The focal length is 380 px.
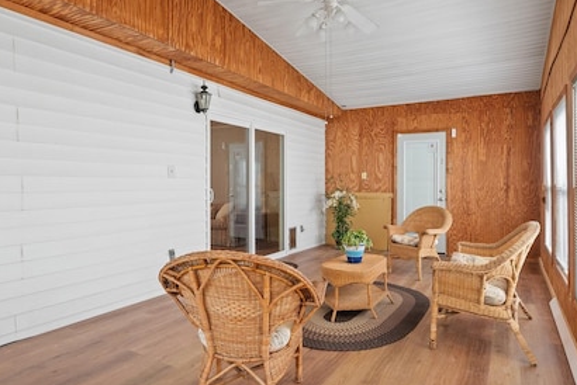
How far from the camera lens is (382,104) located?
669 cm

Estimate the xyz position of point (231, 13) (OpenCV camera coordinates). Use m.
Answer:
(-0.63, -2.05, 4.30)

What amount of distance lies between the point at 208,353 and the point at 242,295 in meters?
0.39

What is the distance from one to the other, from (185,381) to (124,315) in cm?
149

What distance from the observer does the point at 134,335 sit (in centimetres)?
320

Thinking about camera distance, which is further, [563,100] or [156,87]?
[156,87]

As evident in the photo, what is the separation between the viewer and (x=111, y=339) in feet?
10.2

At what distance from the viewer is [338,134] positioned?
7.25m

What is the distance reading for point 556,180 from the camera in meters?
3.63

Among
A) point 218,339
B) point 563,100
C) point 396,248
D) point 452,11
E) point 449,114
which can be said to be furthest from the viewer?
point 449,114

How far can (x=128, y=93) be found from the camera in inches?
152

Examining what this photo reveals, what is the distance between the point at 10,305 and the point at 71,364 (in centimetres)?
80

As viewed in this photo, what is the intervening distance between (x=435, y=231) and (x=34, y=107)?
420 cm

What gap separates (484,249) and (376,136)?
3.59 meters

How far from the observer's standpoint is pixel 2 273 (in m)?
3.04

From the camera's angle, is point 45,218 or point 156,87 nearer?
point 45,218

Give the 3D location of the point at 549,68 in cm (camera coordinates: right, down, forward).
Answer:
(296, -141, 404)

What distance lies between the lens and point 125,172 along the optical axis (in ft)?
12.7

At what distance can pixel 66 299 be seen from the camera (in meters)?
3.42

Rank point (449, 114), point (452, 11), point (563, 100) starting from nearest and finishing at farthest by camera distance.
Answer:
point (563, 100)
point (452, 11)
point (449, 114)

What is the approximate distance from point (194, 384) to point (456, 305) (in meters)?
1.84

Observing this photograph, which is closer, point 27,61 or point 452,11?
point 27,61

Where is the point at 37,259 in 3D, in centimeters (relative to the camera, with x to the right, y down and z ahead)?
(-202, 54, 323)
